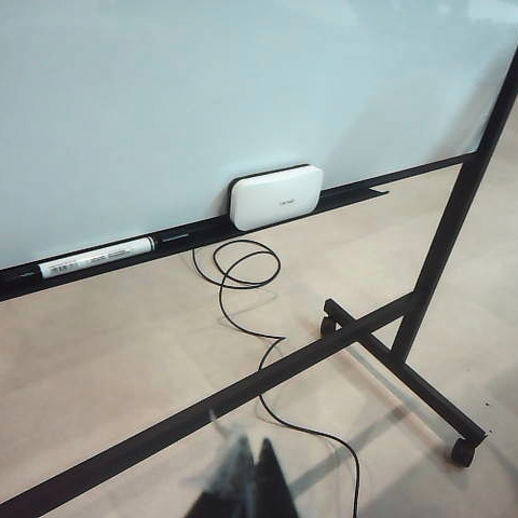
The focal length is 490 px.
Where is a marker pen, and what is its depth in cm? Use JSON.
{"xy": [97, 258], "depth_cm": 47.9}
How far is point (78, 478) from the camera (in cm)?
66.4
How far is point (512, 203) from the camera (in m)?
2.327
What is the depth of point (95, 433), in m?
1.077
